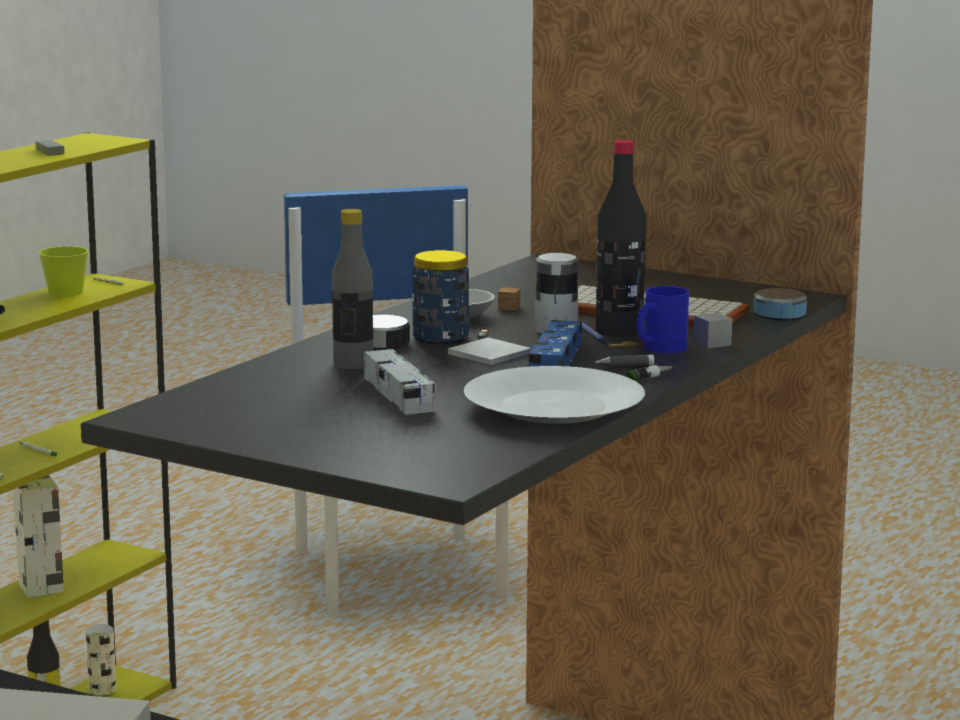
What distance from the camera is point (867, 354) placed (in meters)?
6.47

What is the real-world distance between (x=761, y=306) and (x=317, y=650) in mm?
1416

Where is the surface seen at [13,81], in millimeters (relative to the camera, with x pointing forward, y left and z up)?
(6946, 1573, 939)

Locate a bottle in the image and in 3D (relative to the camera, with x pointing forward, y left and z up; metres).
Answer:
(352, 296), at (3.003, 0.186, 0.093)

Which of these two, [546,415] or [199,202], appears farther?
[199,202]

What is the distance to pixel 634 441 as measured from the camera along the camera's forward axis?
3.77 m

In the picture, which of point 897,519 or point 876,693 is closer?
point 876,693

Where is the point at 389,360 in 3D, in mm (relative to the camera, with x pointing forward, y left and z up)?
(2926, 129, -1)

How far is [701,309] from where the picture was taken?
10.877ft

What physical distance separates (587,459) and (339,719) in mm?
703

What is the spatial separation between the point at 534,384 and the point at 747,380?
2.602 feet

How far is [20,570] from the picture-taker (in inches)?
150.73

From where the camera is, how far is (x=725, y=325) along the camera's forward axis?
3.15m

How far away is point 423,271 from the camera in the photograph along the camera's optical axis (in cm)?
314.3

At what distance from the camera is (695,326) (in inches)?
125.03

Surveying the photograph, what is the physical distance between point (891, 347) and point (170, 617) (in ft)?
10.11

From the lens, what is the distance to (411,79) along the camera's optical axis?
7.08 meters

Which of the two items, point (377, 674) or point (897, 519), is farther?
point (897, 519)
